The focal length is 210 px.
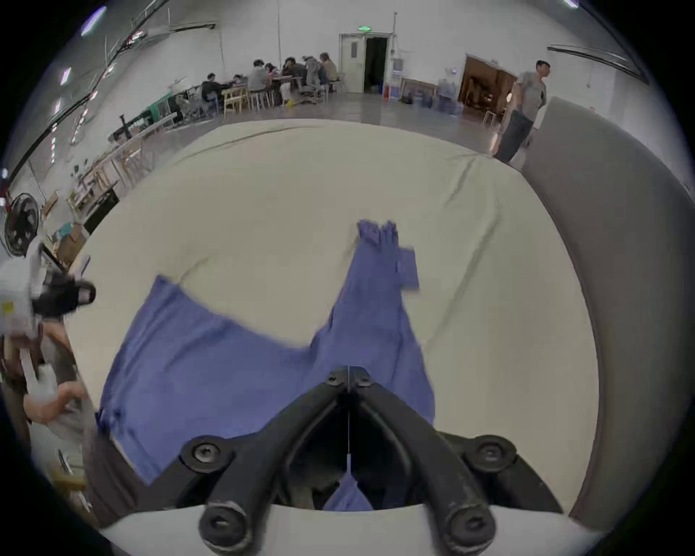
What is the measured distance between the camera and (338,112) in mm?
2911

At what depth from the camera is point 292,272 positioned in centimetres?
34.1

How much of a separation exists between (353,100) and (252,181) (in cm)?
525.0

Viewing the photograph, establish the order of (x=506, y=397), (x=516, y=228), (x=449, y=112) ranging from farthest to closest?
(x=449, y=112) > (x=516, y=228) > (x=506, y=397)

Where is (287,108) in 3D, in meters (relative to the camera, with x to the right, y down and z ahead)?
(-1.227, -3.476, 3.163)

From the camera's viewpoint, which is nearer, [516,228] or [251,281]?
[251,281]

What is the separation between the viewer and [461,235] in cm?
40.9

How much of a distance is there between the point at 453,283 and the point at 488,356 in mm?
140

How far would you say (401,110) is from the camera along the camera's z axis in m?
3.40

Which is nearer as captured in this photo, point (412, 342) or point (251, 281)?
point (412, 342)

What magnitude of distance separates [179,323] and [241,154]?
66.8 cm

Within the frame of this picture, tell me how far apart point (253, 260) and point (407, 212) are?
0.34 m

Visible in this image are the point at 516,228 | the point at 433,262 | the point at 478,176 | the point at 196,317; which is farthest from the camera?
the point at 478,176

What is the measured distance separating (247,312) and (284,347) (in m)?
0.09

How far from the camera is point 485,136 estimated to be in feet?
10.43

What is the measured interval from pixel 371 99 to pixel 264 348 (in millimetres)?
6145

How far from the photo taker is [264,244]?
0.38 meters

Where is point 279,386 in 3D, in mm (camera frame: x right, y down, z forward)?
(-90, 143, 240)

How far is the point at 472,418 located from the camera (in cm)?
21.2

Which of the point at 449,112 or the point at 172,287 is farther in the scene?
the point at 449,112

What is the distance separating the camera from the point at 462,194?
0.51 m

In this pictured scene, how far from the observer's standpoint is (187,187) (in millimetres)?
523

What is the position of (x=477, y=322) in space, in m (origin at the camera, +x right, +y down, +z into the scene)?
(0.219, 0.074, 0.295)
